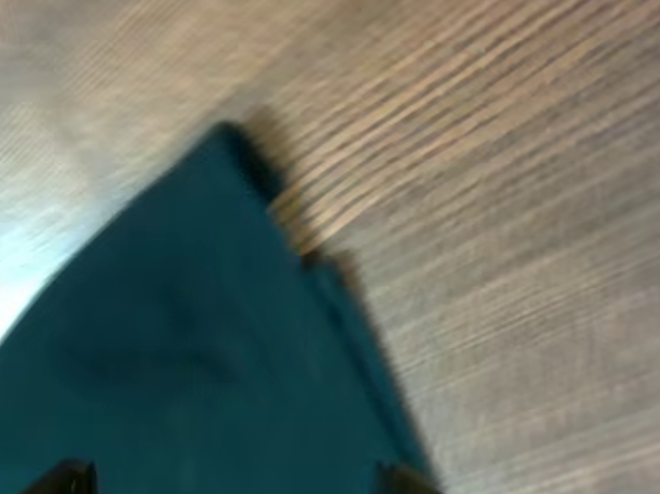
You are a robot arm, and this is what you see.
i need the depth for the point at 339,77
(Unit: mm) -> 170 millimeters.
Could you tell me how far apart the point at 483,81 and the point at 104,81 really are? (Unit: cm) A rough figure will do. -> 11 centimeters.
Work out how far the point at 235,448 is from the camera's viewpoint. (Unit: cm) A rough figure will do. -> 19 centimeters.
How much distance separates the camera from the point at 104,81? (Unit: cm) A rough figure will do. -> 19 centimeters.
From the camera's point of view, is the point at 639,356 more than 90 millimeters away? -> Yes.
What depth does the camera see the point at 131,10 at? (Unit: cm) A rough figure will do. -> 18 centimeters.
